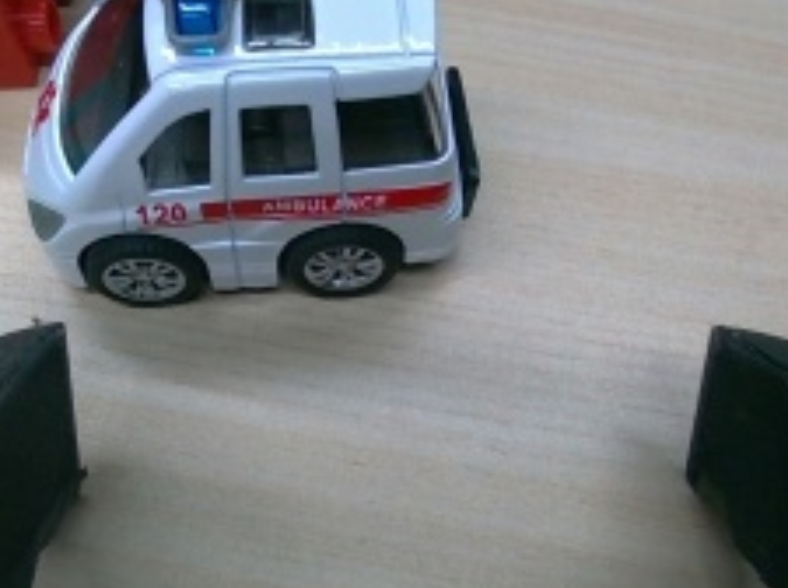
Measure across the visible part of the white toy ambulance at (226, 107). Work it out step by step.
Physical span ≈ 5.7 cm
Edge pixels: (34, 118), (464, 94)
Span in the image = sqrt((464 - 34)^2 + (118 - 94)^2) = 431 px
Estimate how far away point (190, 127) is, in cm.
9.0
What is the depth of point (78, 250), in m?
0.104
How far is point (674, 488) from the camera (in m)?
0.101
